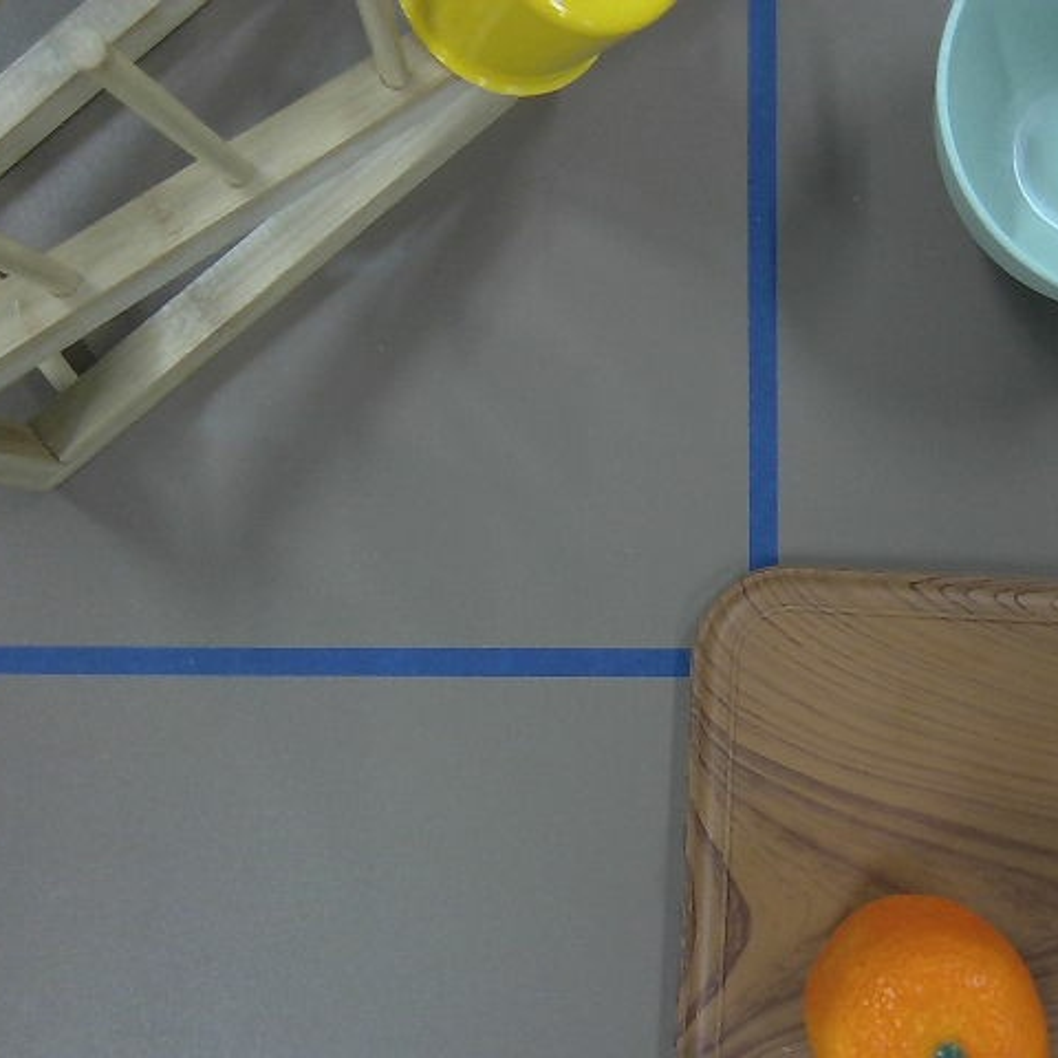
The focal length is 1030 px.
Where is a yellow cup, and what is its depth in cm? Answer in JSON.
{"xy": [512, 45], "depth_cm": 29.2}
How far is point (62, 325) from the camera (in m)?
0.28
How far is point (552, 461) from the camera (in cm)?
36.2
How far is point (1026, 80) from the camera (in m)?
0.35
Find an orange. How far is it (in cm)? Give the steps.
Location: (913, 979)
Endpoints: (810, 976), (1030, 976)
Size in the image = 1030 - 810 = 220 px
Real size ≈ 6.5 cm
Distance = focal length · real size / size in the image = 1030 · 6.5 / 220 = 30.4 cm
